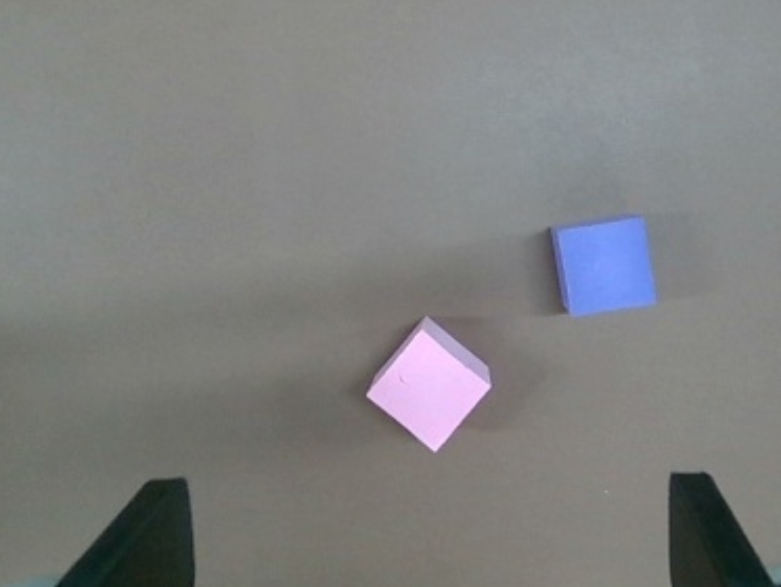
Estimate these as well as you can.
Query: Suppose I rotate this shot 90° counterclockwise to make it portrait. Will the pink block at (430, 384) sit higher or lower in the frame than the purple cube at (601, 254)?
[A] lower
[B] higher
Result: [A] lower
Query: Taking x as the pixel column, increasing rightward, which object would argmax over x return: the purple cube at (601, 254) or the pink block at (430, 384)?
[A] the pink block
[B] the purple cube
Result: [B] the purple cube
